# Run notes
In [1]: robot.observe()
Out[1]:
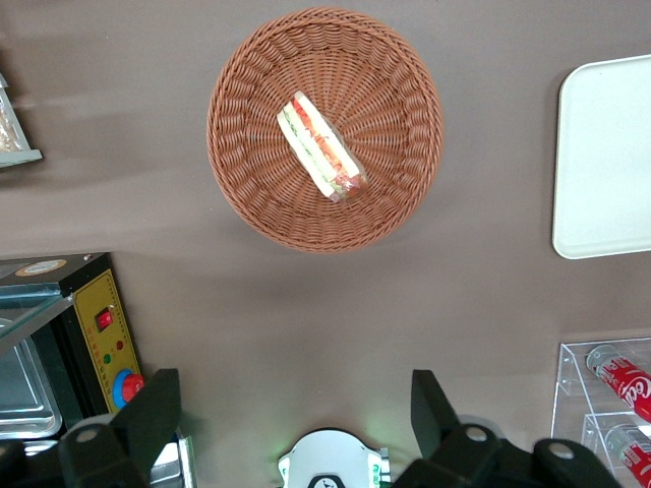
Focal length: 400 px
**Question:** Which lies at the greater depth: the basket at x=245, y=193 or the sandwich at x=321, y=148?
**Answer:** Given the basket at x=245, y=193 and the sandwich at x=321, y=148, the farther one from the lens is the basket.

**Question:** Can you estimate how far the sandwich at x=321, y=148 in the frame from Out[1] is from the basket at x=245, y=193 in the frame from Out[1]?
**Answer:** distance from the basket at x=245, y=193 in the frame from Out[1] to the sandwich at x=321, y=148 in the frame from Out[1] is roughly 13.8 cm

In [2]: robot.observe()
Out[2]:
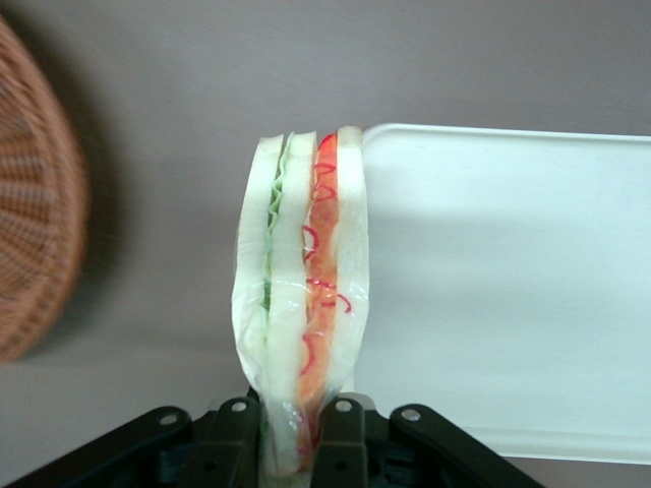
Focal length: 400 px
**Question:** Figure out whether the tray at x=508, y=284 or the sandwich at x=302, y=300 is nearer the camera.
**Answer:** Comparing the sandwich at x=302, y=300 with the tray at x=508, y=284, the nearer to the camera is the sandwich.

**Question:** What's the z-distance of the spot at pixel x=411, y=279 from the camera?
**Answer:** The distance between the camera and the spot at pixel x=411, y=279 comes out to 30.6 cm.

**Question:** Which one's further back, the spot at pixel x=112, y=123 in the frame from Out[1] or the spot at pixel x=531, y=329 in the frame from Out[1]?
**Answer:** Of the pair the spot at pixel x=112, y=123 in the frame from Out[1] and the spot at pixel x=531, y=329 in the frame from Out[1], the one farther out is the spot at pixel x=531, y=329 in the frame from Out[1].

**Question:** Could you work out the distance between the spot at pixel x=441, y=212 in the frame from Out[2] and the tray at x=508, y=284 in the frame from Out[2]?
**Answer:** The vector from the spot at pixel x=441, y=212 in the frame from Out[2] to the tray at x=508, y=284 in the frame from Out[2] has a length of 8.0 cm.

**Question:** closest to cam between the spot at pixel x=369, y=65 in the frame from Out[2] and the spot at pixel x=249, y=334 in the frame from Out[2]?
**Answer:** The spot at pixel x=369, y=65 in the frame from Out[2] and the spot at pixel x=249, y=334 in the frame from Out[2] differ in depth, and the closer of them is the spot at pixel x=249, y=334 in the frame from Out[2].

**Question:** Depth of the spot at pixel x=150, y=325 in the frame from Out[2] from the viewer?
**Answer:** The distance from the camera to the spot at pixel x=150, y=325 in the frame from Out[2] is 32.2 cm.

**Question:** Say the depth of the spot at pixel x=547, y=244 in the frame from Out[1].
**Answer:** The picture puts the spot at pixel x=547, y=244 in the frame from Out[1] at a depth of 58.0 cm.

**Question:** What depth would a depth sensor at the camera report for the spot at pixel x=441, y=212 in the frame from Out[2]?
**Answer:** The spot at pixel x=441, y=212 in the frame from Out[2] lies at roughly 29.2 cm from the camera.

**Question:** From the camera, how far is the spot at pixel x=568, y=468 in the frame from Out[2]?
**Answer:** Seen from the camera, the spot at pixel x=568, y=468 in the frame from Out[2] lies at a depth of 34.8 cm.

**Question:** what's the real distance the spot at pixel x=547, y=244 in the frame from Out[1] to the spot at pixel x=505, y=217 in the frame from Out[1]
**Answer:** The 3D distance between the spot at pixel x=547, y=244 in the frame from Out[1] and the spot at pixel x=505, y=217 in the frame from Out[1] comes to 8.0 cm.

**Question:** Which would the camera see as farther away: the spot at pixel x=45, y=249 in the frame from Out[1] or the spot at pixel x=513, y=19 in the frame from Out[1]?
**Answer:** Out of the spot at pixel x=45, y=249 in the frame from Out[1] and the spot at pixel x=513, y=19 in the frame from Out[1], the one further from the camera is the spot at pixel x=45, y=249 in the frame from Out[1].

